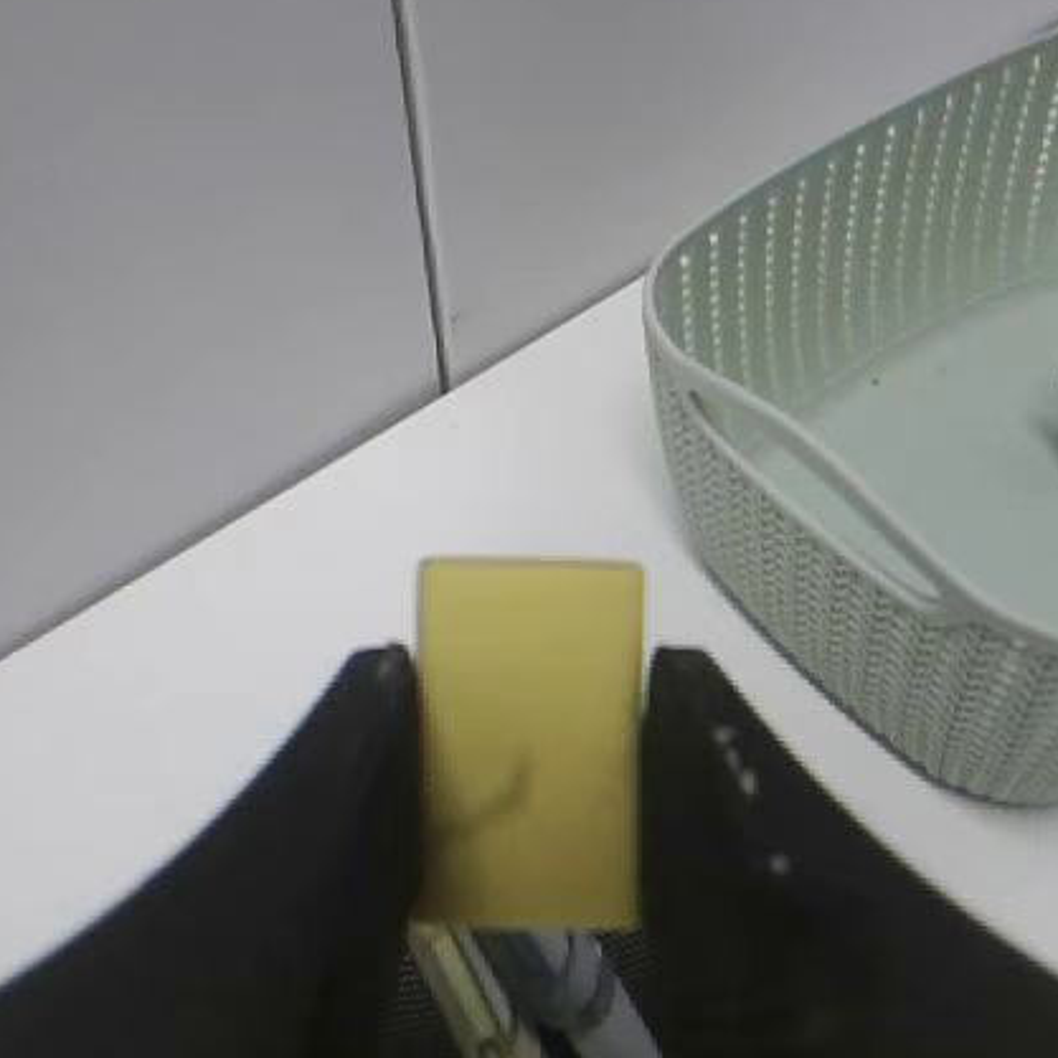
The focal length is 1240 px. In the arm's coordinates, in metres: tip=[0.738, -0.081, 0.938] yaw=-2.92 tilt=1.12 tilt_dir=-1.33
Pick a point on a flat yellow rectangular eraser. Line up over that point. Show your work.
Flat yellow rectangular eraser: pixel (531, 742)
Where the gripper would land: (528, 770)
Offset right in the image ~ 0.000 m
Offset up in the image ~ -0.001 m
Image right, in the arm's axes = (cos(yaw), sin(yaw)) = (cos(-2.92), sin(-2.92)) = (-0.976, -0.220)
Image up, in the arm's axes = (-sin(yaw), cos(yaw)) = (0.220, -0.976)
Move = offset right * image right + offset up * image up = 0.000 * (-0.976, -0.220) + (-0.001) * (0.220, -0.976) = (0.000, 0.001) m
Target = tip + move = (0.738, -0.081) + (0.000, 0.001) = (0.738, -0.080) m
Distance to move = sqrt(0.000**2 + 0.001**2) = 0.001 m
Already lined up (within 0.02 m)? 0.001 < 0.02, so yes
